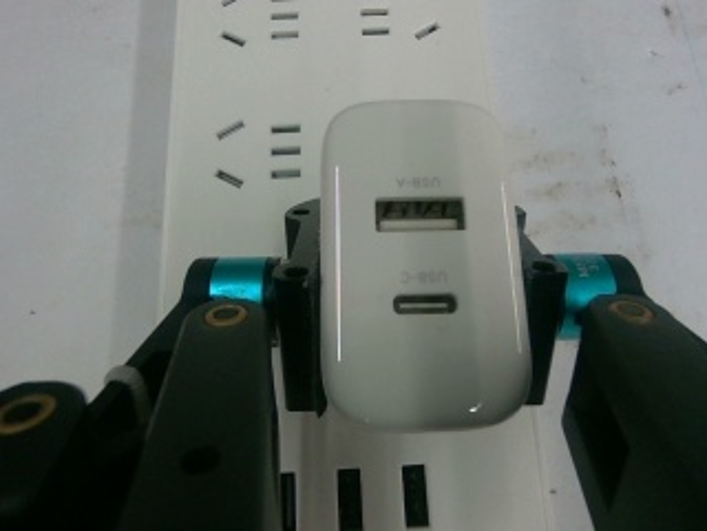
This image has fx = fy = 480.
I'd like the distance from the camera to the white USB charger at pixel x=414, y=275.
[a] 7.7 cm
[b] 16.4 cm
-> a
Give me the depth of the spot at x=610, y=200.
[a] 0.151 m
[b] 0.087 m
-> a
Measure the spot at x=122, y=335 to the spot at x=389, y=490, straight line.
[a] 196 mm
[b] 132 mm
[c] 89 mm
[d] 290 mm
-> c
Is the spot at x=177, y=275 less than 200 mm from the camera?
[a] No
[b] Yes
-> b
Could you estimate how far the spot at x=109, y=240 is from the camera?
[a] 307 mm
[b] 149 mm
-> b
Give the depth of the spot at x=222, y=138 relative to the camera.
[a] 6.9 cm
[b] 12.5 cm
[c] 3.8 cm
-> b
